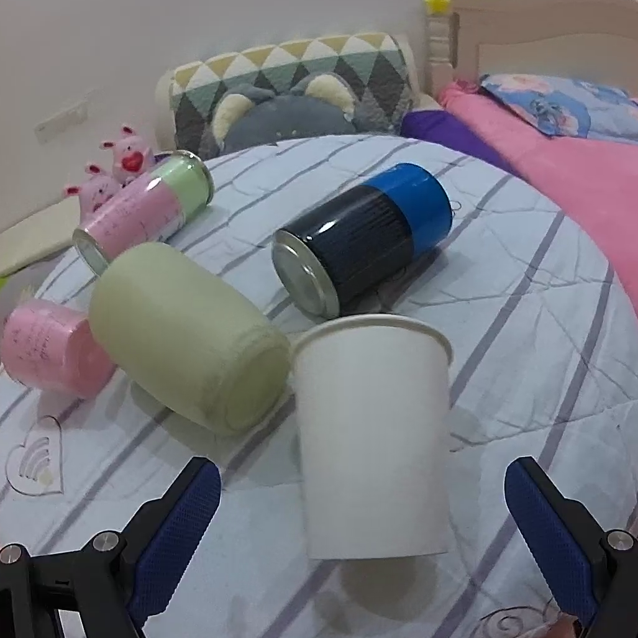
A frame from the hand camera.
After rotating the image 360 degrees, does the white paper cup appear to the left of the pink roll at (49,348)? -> No.
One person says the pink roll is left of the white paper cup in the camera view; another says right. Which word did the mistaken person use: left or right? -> Right.
